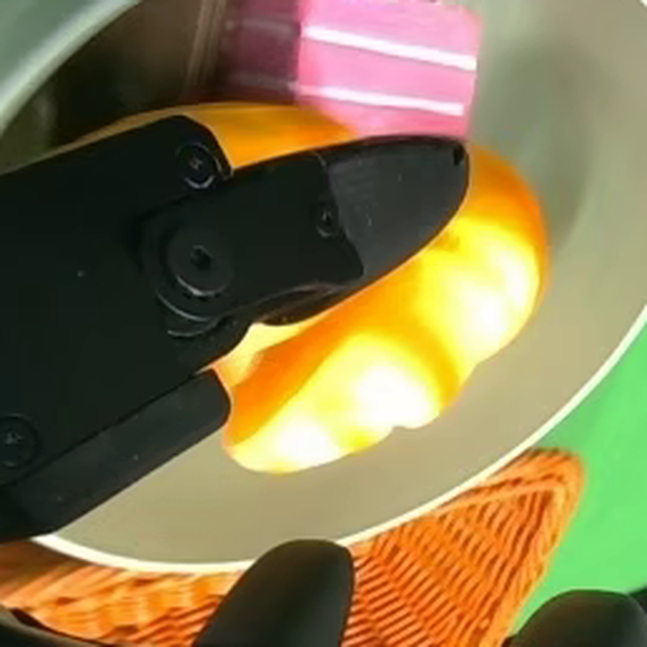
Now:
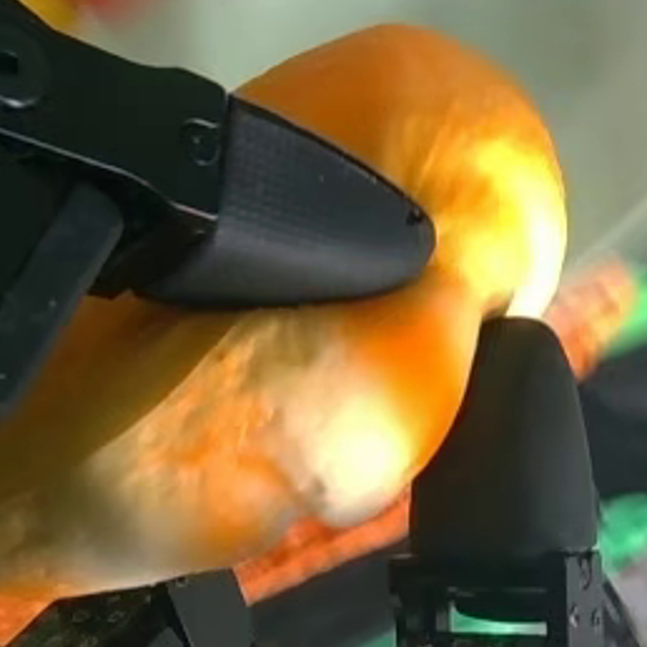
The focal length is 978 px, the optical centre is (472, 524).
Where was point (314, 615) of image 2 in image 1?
out of view
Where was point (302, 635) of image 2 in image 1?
out of view
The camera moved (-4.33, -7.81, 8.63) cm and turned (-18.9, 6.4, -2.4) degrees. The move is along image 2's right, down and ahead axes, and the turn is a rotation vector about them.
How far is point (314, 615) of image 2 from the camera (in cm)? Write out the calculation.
In image 1: out of view, so can't triangulate
Depth ≈ 92.1 cm
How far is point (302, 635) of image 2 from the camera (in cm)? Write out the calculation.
In image 1: out of view, so can't triangulate
Depth ≈ 91.0 cm
